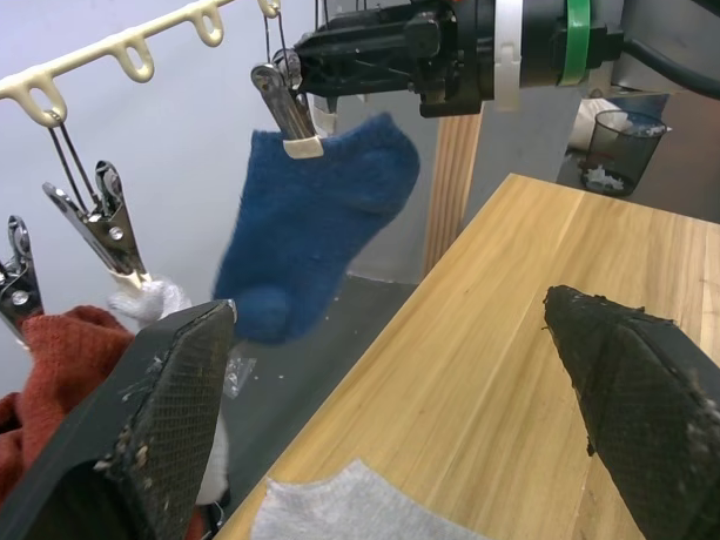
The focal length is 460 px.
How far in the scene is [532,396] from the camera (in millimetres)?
352

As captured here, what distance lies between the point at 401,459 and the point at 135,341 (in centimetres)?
27.6

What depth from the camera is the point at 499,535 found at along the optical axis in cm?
27.6

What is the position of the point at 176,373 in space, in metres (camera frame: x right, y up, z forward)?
(-0.028, -0.016, 0.070)

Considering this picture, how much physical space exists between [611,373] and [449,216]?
0.48 metres

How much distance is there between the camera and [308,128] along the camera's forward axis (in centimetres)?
22.6

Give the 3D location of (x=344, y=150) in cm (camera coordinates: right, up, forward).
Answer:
(-0.8, 6.2, 24.3)

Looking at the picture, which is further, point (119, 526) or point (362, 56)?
point (362, 56)

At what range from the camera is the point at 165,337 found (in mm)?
75

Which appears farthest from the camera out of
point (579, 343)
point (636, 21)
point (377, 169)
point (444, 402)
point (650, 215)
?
point (650, 215)

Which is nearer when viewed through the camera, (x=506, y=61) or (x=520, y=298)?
(x=506, y=61)

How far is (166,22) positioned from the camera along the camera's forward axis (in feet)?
0.68

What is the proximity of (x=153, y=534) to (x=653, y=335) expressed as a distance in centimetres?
8.1

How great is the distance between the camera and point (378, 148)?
0.797 feet

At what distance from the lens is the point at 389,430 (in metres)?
0.33

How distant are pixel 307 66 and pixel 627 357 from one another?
0.597ft

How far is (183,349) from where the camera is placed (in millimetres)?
74

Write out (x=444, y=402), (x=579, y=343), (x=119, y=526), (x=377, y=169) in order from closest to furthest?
(x=119, y=526)
(x=579, y=343)
(x=377, y=169)
(x=444, y=402)

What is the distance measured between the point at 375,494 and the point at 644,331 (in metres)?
0.26

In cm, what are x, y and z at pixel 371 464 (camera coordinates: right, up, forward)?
(0.8, -13.3, 31.4)

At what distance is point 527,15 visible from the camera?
184mm

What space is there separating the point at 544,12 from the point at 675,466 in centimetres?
17.8

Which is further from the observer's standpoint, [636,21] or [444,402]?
[444,402]
